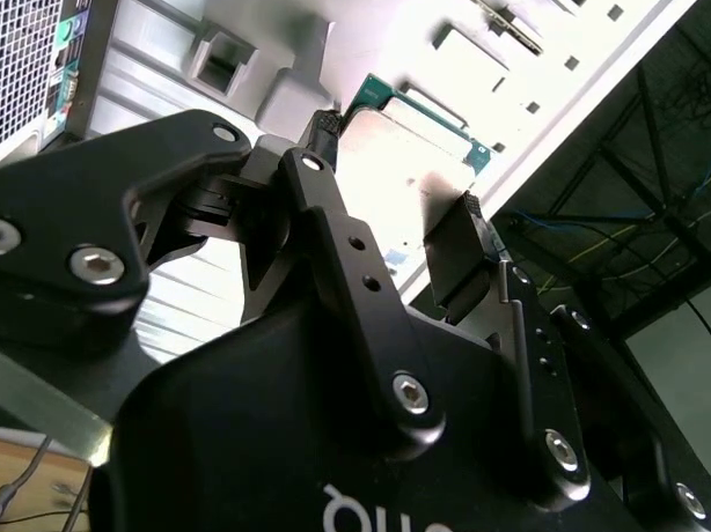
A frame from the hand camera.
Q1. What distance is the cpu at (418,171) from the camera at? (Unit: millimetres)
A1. approximately 145 mm

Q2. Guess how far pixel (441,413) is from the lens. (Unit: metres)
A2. approximately 0.069 m

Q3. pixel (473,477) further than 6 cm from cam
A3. yep

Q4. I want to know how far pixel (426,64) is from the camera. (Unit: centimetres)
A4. approximately 32.7 cm

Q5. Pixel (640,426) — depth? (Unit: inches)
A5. approximately 4.0 in

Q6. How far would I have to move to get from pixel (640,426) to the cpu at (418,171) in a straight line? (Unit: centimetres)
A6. approximately 9.0 cm

